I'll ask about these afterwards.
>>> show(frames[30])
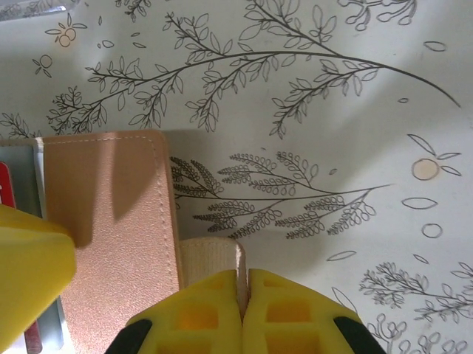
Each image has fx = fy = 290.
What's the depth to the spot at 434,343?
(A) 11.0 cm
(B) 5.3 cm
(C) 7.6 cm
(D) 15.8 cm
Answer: A
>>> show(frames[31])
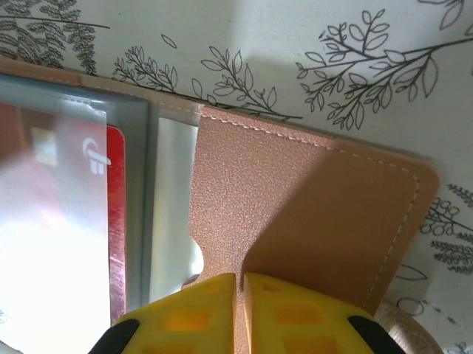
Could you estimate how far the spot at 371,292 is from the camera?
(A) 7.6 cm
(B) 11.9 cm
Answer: A
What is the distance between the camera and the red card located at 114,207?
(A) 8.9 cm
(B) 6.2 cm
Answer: A
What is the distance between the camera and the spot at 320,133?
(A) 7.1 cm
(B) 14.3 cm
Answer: A
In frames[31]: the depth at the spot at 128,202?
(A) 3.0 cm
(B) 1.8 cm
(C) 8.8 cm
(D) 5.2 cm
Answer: C
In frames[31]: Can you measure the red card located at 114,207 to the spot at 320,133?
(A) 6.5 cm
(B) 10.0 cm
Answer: A
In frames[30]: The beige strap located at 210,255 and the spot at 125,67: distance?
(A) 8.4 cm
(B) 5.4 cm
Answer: A
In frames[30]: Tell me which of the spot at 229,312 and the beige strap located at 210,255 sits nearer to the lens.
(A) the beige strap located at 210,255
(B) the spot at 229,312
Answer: B
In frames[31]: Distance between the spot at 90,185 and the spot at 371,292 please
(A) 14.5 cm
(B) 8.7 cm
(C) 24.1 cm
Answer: B
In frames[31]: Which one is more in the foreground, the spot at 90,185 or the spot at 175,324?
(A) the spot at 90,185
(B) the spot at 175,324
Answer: B
